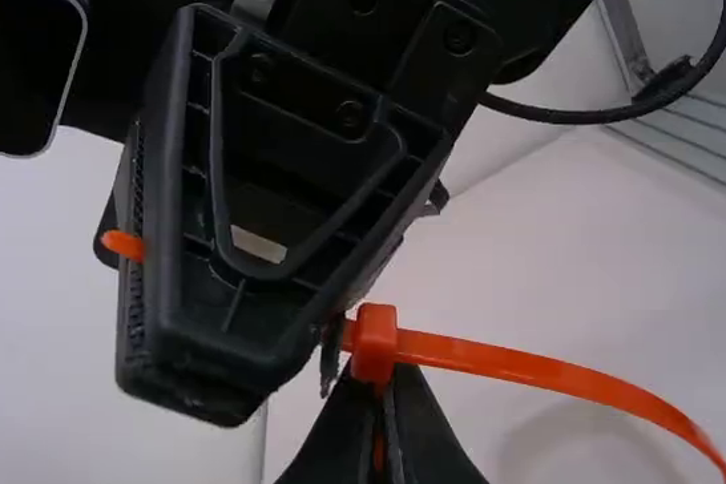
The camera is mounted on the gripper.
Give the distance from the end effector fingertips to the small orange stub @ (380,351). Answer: approx. 0.02 m
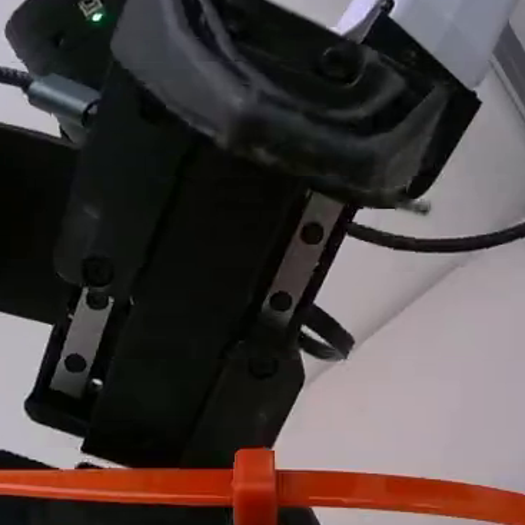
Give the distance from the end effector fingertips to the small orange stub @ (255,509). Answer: approx. 0.02 m
